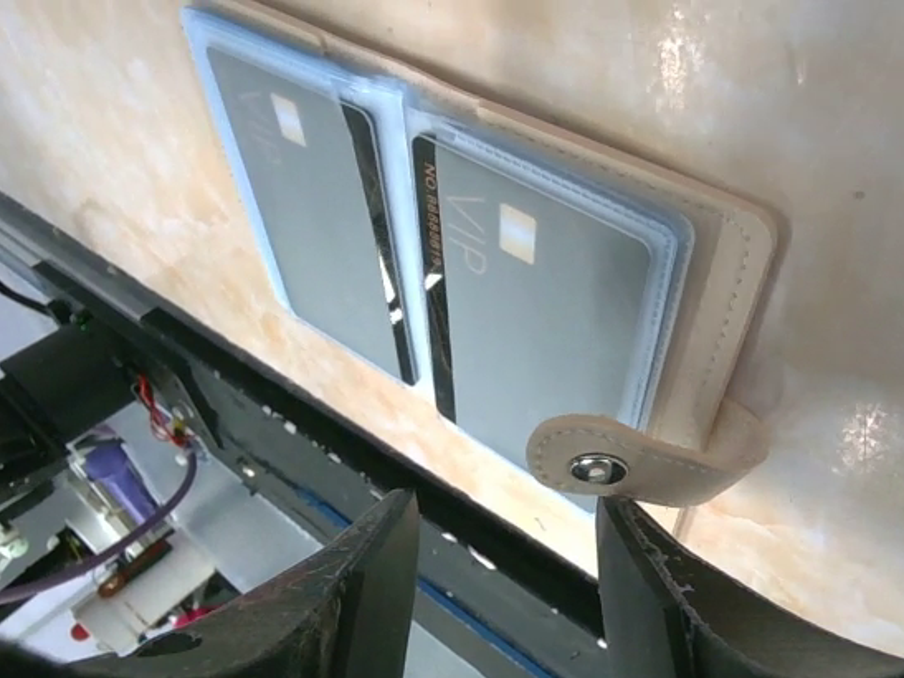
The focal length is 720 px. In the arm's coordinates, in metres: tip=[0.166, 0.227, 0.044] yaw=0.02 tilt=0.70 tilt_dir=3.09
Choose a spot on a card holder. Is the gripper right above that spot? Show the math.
Card holder: at (668, 458)
Where the gripper would land: (585, 425)
Gap right in the image ≈ 0.027 m
Gap up in the image ≈ 0.023 m, after correcting for the viewing angle (in raw pixels, the point is below the landing spot)
Image right, in the arm's axes = (cos(yaw), sin(yaw)) = (cos(0.02), sin(0.02)) = (1.000, 0.020)
Image up, in the arm's axes = (-sin(yaw), cos(yaw)) = (-0.020, 1.000)
Move = gap right * image right + gap up * image up = 0.027 * (1.000, 0.020) + 0.023 * (-0.020, 1.000) = (0.027, 0.024) m
New position = tip + move = (0.166, 0.227) + (0.027, 0.024) = (0.193, 0.251) m
Distance to move = sqrt(0.027^2 + 0.024^2) = 0.036 m
Lined up (within 0.02 m)? 0.036 >= 0.02, so no
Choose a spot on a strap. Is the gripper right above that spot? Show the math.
Strap: at (590, 455)
Where the gripper would land: (585, 425)
Gap right in the image ≈ 0.015 m
Gap up in the image ≈ 0.021 m, after correcting for the viewing angle (in raw pixels, the point is below the landing spot)
Image right, in the arm's axes = (cos(yaw), sin(yaw)) = (cos(0.02), sin(0.02)) = (1.000, 0.020)
Image up, in the arm's axes = (-sin(yaw), cos(yaw)) = (-0.020, 1.000)
Move = gap right * image right + gap up * image up = 0.015 * (1.000, 0.020) + 0.021 * (-0.020, 1.000) = (0.015, 0.021) m
New position = tip + move = (0.166, 0.227) + (0.015, 0.021) = (0.181, 0.248) m
Distance to move = sqrt(0.015^2 + 0.021^2) = 0.026 m
Lined up (within 0.02 m)? 0.026 >= 0.02, so no
